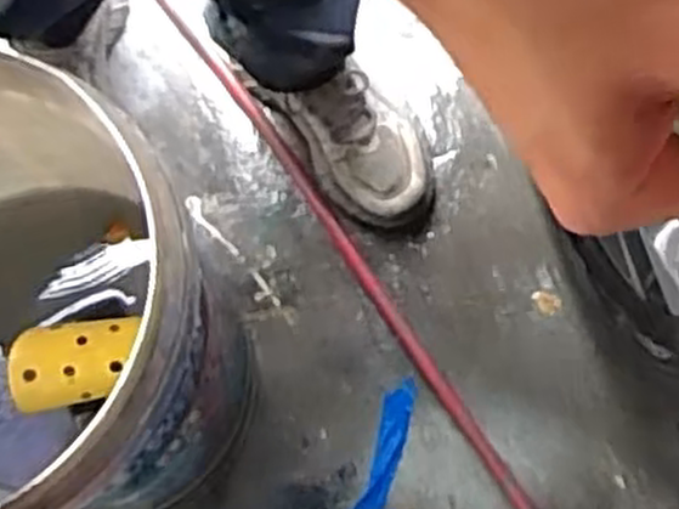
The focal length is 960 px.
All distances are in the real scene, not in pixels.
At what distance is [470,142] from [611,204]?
0.716 metres

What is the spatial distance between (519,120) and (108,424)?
1.268ft

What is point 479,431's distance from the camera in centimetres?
85.7

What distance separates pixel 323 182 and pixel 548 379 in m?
0.281

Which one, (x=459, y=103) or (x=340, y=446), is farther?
(x=459, y=103)

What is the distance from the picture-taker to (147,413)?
0.577m

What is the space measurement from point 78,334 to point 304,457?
0.235m

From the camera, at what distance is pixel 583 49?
204 mm

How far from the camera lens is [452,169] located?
36.56 inches

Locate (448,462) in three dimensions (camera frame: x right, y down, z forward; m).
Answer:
(0.098, 0.186, 0.854)

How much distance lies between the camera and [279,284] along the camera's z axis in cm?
91.9

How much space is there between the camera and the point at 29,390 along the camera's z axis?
2.392 ft

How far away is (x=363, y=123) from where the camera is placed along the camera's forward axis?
2.915 feet

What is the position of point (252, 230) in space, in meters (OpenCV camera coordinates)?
(-0.081, -0.023, 0.935)

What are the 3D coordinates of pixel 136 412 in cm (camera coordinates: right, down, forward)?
(-11.4, 9.1, 56.8)

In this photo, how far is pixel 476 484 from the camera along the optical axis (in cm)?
84.6

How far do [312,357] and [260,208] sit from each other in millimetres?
156

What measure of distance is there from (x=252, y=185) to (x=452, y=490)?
1.137ft

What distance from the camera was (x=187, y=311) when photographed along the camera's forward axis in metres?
0.595

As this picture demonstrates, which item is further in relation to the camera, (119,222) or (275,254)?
(275,254)
